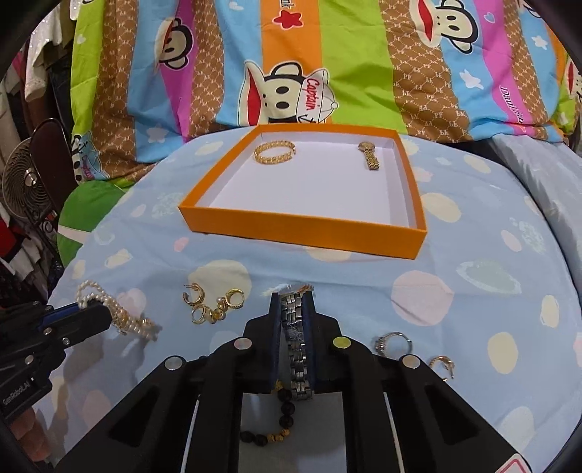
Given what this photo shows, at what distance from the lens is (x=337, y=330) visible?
0.09 metres

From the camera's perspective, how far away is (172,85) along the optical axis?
452 mm

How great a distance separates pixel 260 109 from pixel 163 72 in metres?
0.35

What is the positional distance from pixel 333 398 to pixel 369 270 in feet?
0.30

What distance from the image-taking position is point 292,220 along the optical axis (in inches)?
6.43

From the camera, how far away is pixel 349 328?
0.13 m

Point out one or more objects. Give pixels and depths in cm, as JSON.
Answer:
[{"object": "orange box", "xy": [302, 227], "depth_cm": 16.6}, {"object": "pale blue sheet", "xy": [473, 255], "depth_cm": 15.2}, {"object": "quilt", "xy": [226, 73], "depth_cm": 41.3}, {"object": "blue spotted blanket", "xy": [364, 284], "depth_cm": 15.1}]

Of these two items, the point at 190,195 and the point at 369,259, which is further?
the point at 190,195

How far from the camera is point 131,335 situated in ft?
0.47

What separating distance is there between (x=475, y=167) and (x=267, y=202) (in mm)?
315

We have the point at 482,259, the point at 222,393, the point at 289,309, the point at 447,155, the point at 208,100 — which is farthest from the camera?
the point at 208,100

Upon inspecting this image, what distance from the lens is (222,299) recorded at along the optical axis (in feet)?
0.52

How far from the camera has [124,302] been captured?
0.543 ft

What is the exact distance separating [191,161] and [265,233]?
9.75 inches

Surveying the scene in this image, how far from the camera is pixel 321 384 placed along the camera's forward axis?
0.07 m

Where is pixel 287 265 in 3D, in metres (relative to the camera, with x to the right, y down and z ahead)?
(-0.004, 0.016, 0.170)

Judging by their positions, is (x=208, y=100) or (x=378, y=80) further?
(x=208, y=100)

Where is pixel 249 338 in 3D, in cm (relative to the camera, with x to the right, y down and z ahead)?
(-1.8, 3.9, 8.7)
